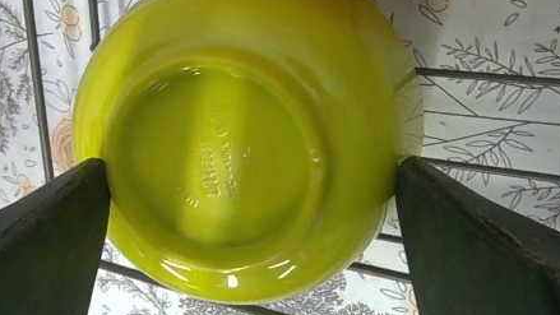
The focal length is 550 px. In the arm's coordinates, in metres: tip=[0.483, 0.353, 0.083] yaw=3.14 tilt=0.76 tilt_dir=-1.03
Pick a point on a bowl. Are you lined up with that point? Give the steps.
Bowl: at (249, 107)
Where the gripper would land if it went straight down: (253, 169)
Error right in the image ≈ 0.007 m
Error up in the image ≈ 0.022 m
Image right, in the arm's axes = (cos(yaw), sin(yaw)) = (cos(3.14), sin(3.14)) = (-1.000, 0.002)
Image up, in the arm's axes = (-sin(yaw), cos(yaw)) = (-0.002, -1.000)
Move = error right · image right + error up · image up = 0.007 · (-1.000, 0.002) + 0.022 · (-0.002, -1.000) = (-0.007, -0.022) m
Goal = tip + move = (0.483, 0.353) + (-0.007, -0.022) = (0.476, 0.331) m
Length of the move = √((-0.007)² + (-0.022)²) = 0.023 m
Lined up (within 0.02 m)? 0.023 ≥ 0.02, so no
